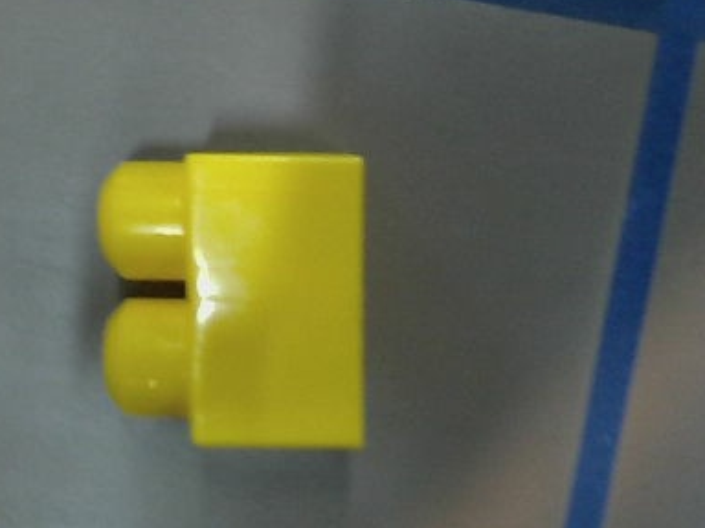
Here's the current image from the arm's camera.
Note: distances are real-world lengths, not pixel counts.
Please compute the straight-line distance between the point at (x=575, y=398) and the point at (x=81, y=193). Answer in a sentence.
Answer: The Euclidean distance from the point at (x=575, y=398) to the point at (x=81, y=193) measures 134 millimetres.
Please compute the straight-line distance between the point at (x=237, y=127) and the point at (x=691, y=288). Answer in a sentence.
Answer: The Euclidean distance from the point at (x=237, y=127) to the point at (x=691, y=288) measures 120 millimetres.
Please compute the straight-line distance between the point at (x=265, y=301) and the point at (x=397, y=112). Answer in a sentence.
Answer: The Euclidean distance from the point at (x=265, y=301) to the point at (x=397, y=112) measures 63 millimetres.
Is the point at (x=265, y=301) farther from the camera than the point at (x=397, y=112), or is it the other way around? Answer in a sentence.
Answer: Comparing the point at (x=265, y=301) with the point at (x=397, y=112), the object at greater depth is the point at (x=397, y=112).
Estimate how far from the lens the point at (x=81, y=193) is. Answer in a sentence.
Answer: The scene depth at the point at (x=81, y=193) is 202 millimetres.
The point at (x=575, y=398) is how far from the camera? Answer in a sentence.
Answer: From the viewpoint of this photo, the point at (x=575, y=398) is 223 millimetres away.
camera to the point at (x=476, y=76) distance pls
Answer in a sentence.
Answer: The point at (x=476, y=76) is at a depth of 209 millimetres.
